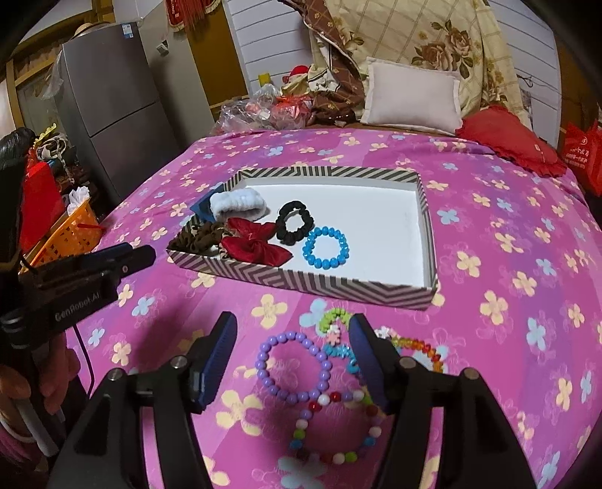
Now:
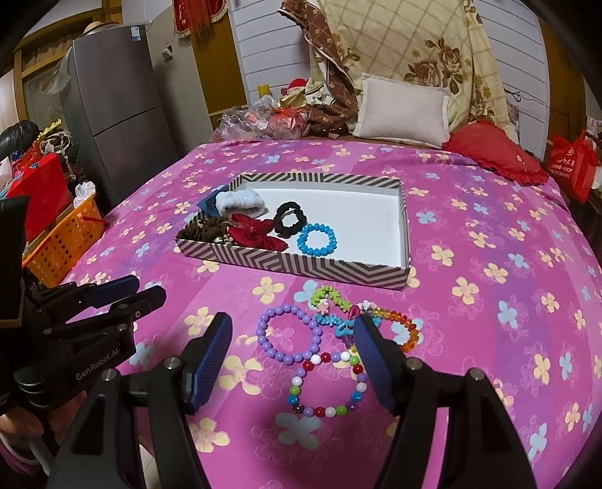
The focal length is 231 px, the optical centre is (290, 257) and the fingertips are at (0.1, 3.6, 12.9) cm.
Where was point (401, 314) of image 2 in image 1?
[424, 342]
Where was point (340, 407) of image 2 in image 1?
[350, 454]
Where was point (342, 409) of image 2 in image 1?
[352, 456]
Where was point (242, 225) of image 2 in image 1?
[238, 233]
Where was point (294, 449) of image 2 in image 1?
out of view
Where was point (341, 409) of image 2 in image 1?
[351, 455]
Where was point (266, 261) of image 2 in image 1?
[267, 278]
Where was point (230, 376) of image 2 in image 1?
[227, 413]
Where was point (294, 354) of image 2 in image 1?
[299, 392]
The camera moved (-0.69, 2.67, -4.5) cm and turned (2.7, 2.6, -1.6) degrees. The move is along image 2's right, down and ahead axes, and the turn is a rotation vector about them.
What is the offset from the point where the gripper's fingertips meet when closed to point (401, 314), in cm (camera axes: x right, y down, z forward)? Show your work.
Match in image 1: (424, 342)
Lens distortion: too large to triangulate
Depth ≈ 21.3 cm
Right of the camera ≈ 11.5 cm
Down from the camera ≈ 5.9 cm
From the fingertips = (right, down, depth) - fingertips = (11.5, 5.9, 21.3) - (0.1, 3.6, 12.9) = (11.4, 2.3, 8.4) cm
Would the fingertips close on that exact spot? no
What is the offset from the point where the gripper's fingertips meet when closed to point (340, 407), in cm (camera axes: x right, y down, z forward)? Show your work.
Match in image 1: (350, 454)
Lens distortion: too large to triangulate
Depth ≈ 15.7 cm
Right of the camera ≈ 4.1 cm
Down from the camera ≈ 12.4 cm
From the fingertips = (right, down, depth) - fingertips = (4.1, 12.4, 15.7) - (0.1, 3.6, 12.9) = (4.0, 8.8, 2.8) cm
Would the fingertips close on that exact spot? no
